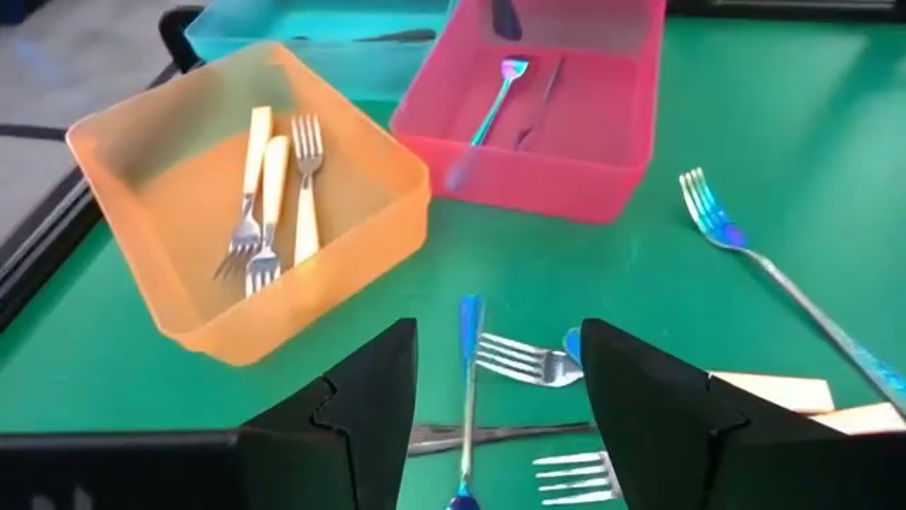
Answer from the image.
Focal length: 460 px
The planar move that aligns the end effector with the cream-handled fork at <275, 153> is 173 millimetres to the left and 5 millimetres up.
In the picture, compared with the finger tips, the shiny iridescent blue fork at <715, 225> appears higher.
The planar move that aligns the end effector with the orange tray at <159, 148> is 281 millimetres to the left and 10 millimetres up.
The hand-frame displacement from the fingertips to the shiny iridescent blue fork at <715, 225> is 182 millimetres to the right, 38 millimetres down and 234 millimetres forward.
